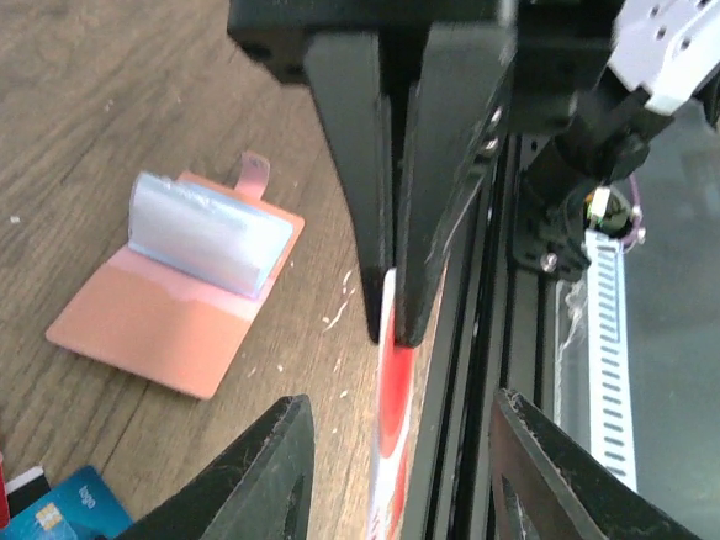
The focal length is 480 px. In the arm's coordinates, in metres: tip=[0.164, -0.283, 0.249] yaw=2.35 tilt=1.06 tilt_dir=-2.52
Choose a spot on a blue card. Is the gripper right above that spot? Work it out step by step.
Blue card: pixel (80, 509)
Going straight down, the gripper lands at: (371, 453)
Error right in the picture ≈ -0.113 m
Error up in the picture ≈ 0.005 m (as if seen from straight overhead; perspective puts the point's pixel below the landing spot)
Picture right, in the arm's axes = (cos(yaw), sin(yaw)) = (cos(2.35), sin(2.35)) = (-0.703, 0.711)
Picture up, in the arm's axes = (-sin(yaw), cos(yaw)) = (-0.711, -0.703)
Move = error right * picture right + error up * picture up = -0.113 * (-0.703, 0.711) + 0.005 * (-0.711, -0.703) = (0.076, -0.084) m
New position = tip + move = (0.164, -0.283) + (0.076, -0.084) = (0.240, -0.367) m
Length of the move = sqrt(0.076^2 + (-0.084)^2) = 0.113 m
Lined up (within 0.02 m)? 0.113 >= 0.02, so no
